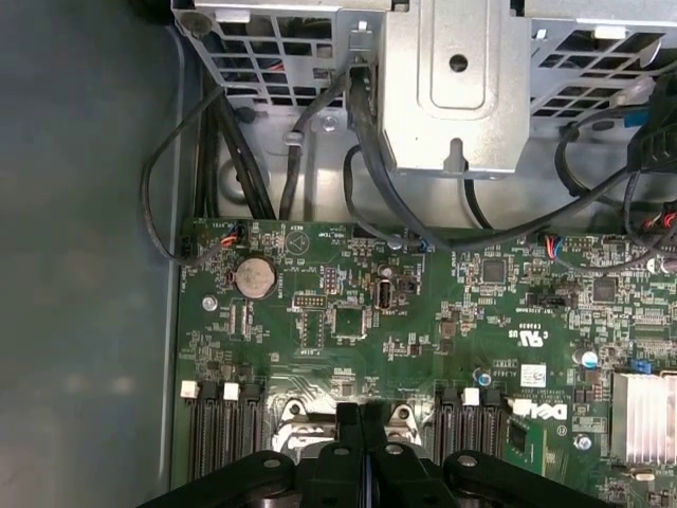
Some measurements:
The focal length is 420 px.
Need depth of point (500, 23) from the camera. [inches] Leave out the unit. 5.4
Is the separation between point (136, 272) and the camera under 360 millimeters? yes
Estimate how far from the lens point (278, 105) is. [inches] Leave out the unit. 8.9
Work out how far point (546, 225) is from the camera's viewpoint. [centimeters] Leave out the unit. 20.7
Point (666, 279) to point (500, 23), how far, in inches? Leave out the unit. 6.6
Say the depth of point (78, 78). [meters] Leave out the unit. 0.131
